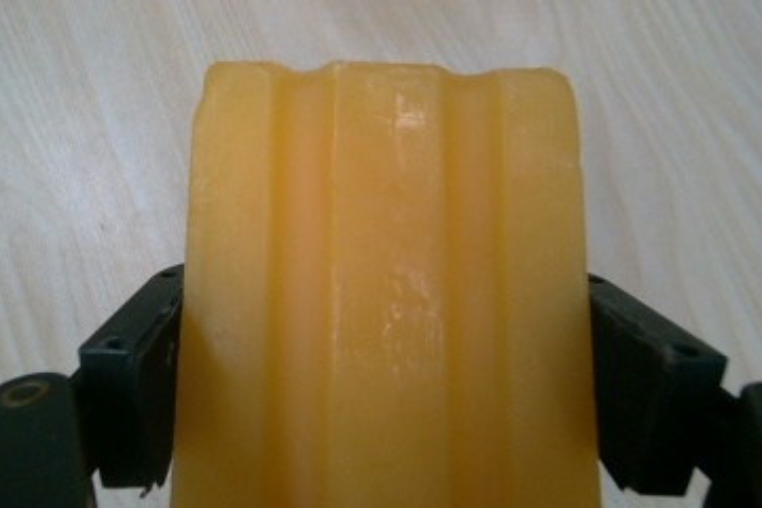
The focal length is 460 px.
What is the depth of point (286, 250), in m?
0.076
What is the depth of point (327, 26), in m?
0.154
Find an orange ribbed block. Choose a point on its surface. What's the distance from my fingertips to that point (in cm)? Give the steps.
Where the fingertips would meet: pixel (363, 280), depth ≈ 11.2 cm
Orange ribbed block: pixel (377, 286), depth ≈ 7.3 cm
Forward = object depth − fingertip depth = 7.3 − 11.2 = -3.9 cm
Right of the fingertips ≈ -0.1 cm
Down from the fingertips ≈ -0.1 cm
Total distance = √(forward² + right² + down²) = √((-3.9)² + (-0.1)² + (-0.1)²) = 3.9 cm
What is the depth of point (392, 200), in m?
0.075
